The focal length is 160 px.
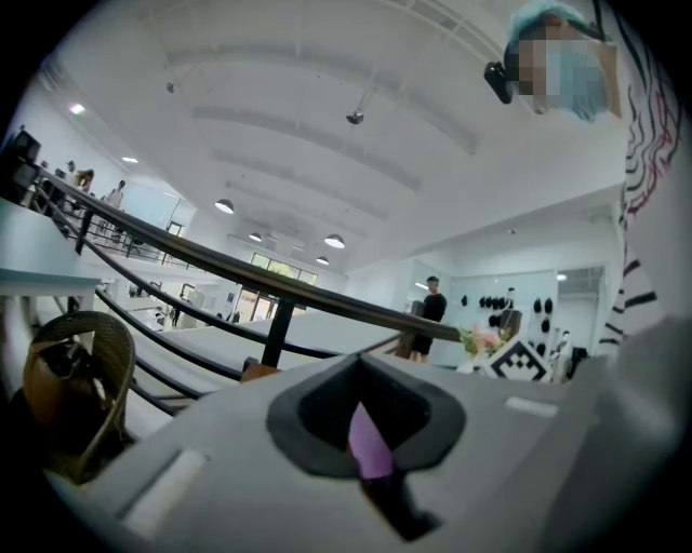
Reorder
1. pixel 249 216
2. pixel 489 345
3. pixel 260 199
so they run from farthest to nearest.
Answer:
pixel 249 216 → pixel 260 199 → pixel 489 345

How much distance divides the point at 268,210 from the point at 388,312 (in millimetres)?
5786

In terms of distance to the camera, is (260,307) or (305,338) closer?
(305,338)

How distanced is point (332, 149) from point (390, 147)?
1.23 meters

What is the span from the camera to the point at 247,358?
1.75 m

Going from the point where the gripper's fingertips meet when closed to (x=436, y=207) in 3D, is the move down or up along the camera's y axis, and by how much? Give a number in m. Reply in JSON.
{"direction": "up", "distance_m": 1.377}

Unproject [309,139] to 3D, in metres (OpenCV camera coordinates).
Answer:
(-0.860, -2.870, 2.789)

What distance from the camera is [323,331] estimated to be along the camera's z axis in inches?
84.24

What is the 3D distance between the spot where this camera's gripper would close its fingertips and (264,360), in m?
0.57

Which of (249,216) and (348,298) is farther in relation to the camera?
(249,216)

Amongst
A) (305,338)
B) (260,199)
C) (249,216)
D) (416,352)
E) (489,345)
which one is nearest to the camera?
(489,345)

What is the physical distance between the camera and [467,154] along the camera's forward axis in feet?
7.01

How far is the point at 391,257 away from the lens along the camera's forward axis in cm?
395.5

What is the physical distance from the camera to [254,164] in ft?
11.84

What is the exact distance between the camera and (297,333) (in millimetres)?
1973

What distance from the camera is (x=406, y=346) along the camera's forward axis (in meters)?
2.43

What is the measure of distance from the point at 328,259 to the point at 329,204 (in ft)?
7.22

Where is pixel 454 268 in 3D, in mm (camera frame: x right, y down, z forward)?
(2967, -220, 4210)

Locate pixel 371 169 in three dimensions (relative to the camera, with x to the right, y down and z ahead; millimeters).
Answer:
(457, -2383, 3230)

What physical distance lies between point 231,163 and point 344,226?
3.90 m

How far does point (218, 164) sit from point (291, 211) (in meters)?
2.69

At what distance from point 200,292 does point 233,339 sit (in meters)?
4.33

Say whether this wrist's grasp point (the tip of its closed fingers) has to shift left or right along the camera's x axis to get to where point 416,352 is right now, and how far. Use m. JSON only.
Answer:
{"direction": "right", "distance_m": 1.051}

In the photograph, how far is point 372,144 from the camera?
2648 mm

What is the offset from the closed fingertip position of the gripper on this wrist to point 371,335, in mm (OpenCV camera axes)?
(312, 870, 2328)

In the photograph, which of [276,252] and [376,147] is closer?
[376,147]

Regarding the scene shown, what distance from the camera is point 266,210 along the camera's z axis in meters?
5.03
